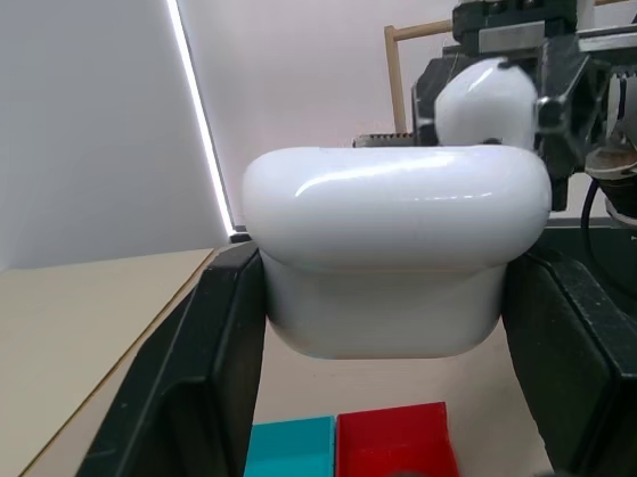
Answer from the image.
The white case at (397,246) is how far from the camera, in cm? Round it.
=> About 7 cm.
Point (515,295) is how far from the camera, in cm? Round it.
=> About 9 cm.
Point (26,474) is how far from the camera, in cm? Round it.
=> About 34 cm.
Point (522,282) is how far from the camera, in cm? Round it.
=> About 8 cm.
